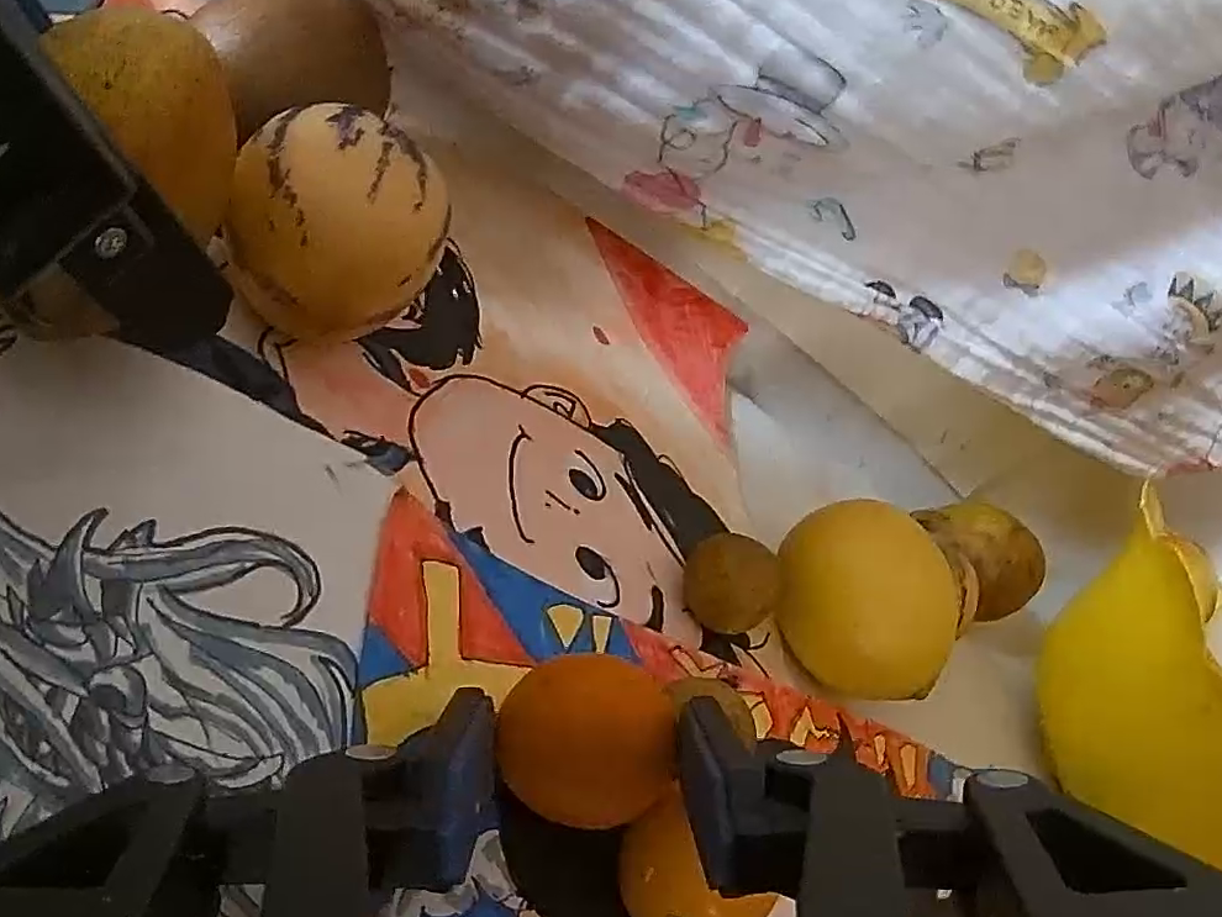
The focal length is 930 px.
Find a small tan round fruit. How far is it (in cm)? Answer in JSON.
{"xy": [730, 570], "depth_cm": 24.5}
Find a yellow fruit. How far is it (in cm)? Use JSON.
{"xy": [867, 615], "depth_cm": 25.2}
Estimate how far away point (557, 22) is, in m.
0.226
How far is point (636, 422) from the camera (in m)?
0.296
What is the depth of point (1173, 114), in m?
0.266
